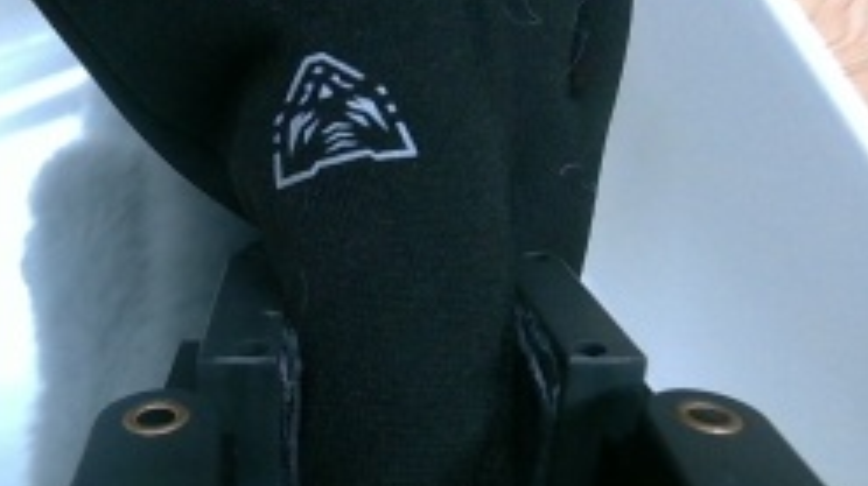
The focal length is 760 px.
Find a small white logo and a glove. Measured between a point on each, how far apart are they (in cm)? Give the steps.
Small white logo: at (341, 120), depth ≈ 9.3 cm
Glove: at (400, 246), depth ≈ 8.9 cm
Gap across the image ≈ 1.7 cm
Depth gap = 9.3 − 8.9 = 0.4 cm
Total distance = √(gap across the image² + depth gap²) = √(1.7² + 0.4²) = 1.7 cm
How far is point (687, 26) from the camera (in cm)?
25.9
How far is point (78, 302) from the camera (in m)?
0.21
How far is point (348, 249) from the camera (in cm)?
9.0
